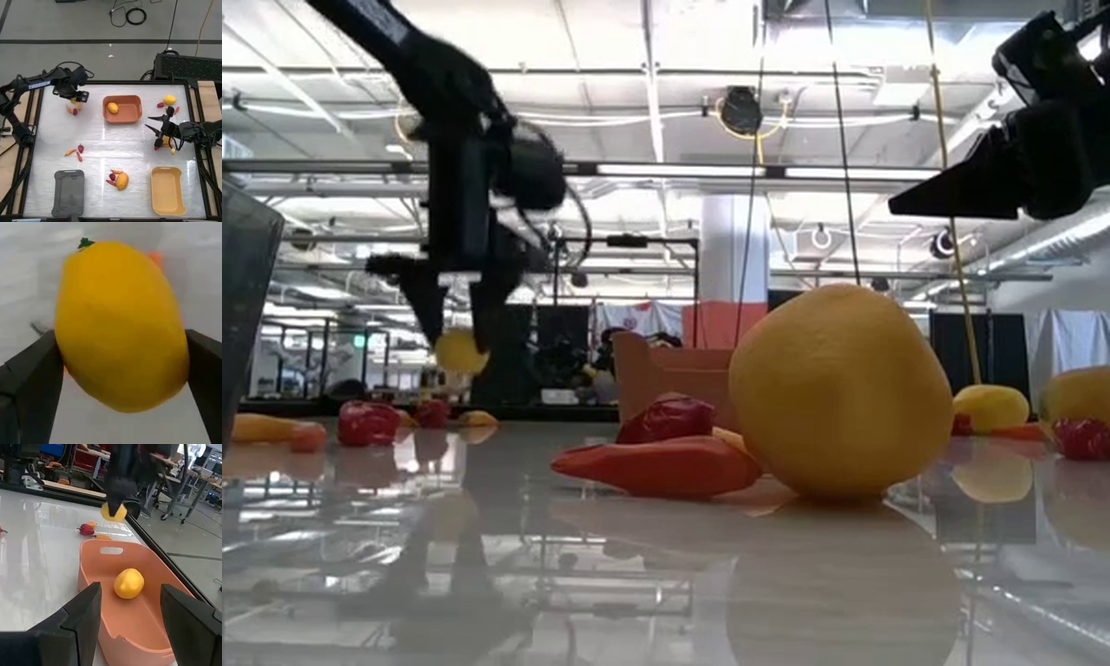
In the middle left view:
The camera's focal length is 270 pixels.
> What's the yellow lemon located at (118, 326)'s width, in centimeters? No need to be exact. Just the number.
4
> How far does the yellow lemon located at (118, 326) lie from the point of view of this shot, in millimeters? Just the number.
80
